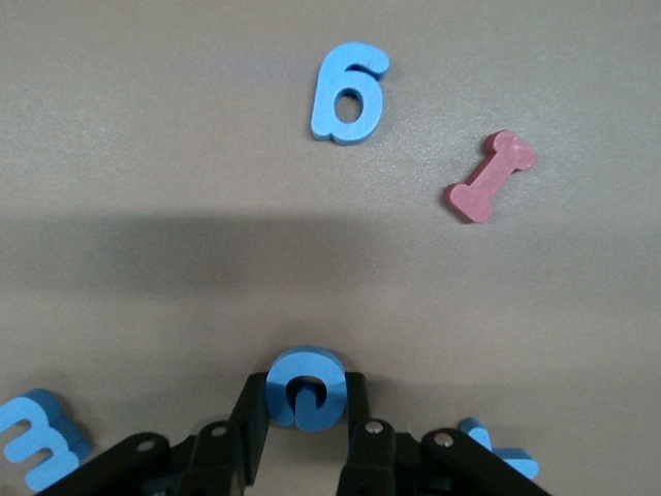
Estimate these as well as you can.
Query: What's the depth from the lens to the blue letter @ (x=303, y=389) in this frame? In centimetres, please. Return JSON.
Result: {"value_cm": 14.9}
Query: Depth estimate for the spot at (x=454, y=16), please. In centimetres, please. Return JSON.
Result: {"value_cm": 13.9}
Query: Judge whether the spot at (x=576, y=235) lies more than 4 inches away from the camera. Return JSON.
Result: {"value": true}
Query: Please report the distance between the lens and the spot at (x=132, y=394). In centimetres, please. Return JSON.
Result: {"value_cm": 15.8}
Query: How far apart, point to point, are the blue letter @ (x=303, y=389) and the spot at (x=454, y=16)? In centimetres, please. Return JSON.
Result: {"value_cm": 14.5}
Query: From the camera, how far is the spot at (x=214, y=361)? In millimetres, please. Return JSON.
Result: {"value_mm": 155}
